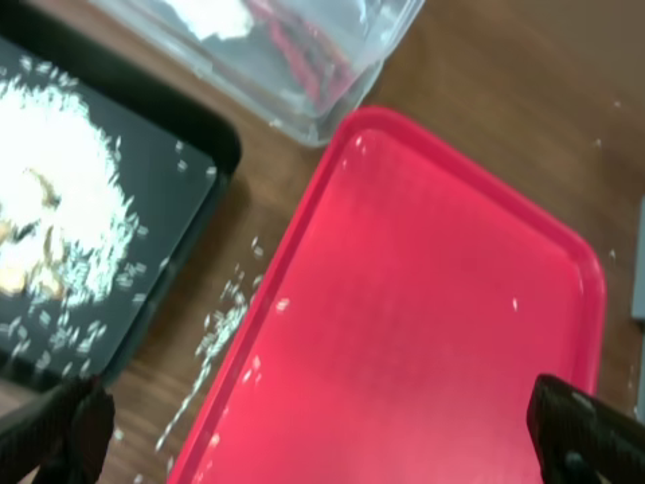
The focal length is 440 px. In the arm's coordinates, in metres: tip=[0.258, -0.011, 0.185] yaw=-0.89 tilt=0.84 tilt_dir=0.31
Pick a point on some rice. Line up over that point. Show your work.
Rice: pixel (12, 149)
Where the gripper would land: (199, 387)
Offset right in the picture ≈ -0.125 m
Offset up in the picture ≈ 0.136 m
Picture right, in the arm's axes = (cos(yaw), sin(yaw)) = (cos(-0.89), sin(-0.89)) = (0.629, -0.777)
Picture up, in the arm's axes = (-sin(yaw), cos(yaw)) = (0.777, 0.629)
Move = offset right · picture right + offset up · picture up = -0.125 · (0.629, -0.777) + 0.136 · (0.777, 0.629) = (0.027, 0.183) m
Target = tip + move = (0.258, -0.011) + (0.027, 0.183) = (0.285, 0.172) m
Length of the move = √(0.027² + 0.183²) = 0.185 m
Lined up before moving (within 0.02 m)? 0.185 ≥ 0.02, so no
